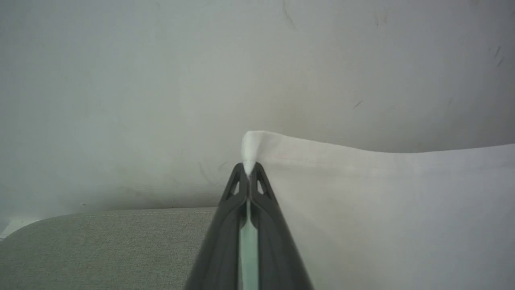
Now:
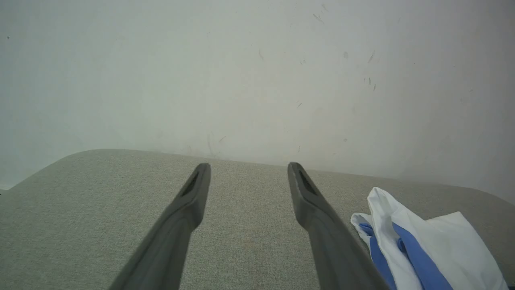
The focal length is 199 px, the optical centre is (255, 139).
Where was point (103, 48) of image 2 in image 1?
out of view
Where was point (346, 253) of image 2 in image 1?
on the gripper
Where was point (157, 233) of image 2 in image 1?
on the gripper
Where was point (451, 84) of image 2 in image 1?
out of view
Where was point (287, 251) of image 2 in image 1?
out of view
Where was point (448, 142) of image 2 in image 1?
out of view
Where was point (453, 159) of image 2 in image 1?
out of view
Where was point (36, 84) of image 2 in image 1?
out of view
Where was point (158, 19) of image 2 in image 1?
out of view
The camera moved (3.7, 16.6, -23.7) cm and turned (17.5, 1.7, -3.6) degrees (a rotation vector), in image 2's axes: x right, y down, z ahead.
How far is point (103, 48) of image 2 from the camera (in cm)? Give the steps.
In image 1: out of view, so can't triangulate
Depth by eye ≈ 44.7 cm
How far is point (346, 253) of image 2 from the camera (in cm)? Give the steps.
In image 1: it moves with the camera, so can't triangulate
Depth by eye ≈ 5.6 cm
